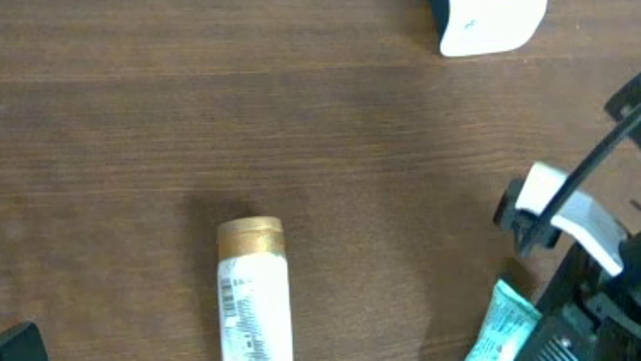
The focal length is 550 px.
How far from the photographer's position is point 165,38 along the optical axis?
1.556ft

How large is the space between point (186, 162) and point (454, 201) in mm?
222

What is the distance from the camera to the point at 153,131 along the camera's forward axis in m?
0.448

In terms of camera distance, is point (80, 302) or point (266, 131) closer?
point (80, 302)

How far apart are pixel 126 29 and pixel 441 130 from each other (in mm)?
286

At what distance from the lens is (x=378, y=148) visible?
0.467 meters

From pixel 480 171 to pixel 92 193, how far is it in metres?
0.316

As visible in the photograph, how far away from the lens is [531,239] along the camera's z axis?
33.7 centimetres

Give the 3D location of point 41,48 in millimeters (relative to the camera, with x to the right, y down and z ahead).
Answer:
(-234, -111, 458)

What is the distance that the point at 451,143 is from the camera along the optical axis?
476 mm

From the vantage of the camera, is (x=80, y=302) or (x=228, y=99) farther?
(x=228, y=99)

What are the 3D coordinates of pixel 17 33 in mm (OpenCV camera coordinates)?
(-255, -124, 460)

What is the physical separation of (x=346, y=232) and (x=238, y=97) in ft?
0.473

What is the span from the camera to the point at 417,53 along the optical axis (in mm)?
500

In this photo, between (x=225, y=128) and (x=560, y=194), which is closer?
(x=560, y=194)

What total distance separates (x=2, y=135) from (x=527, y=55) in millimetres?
461

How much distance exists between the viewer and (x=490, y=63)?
0.506m

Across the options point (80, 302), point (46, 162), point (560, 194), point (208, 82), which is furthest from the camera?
point (208, 82)

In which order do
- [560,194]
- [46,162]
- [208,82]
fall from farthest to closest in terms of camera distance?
[208,82], [46,162], [560,194]

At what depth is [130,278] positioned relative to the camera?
1.350 feet

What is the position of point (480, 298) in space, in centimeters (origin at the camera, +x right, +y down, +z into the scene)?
(12.6, 9.3, 43.8)

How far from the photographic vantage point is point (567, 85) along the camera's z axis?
1.669 ft

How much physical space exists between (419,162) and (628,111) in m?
0.198
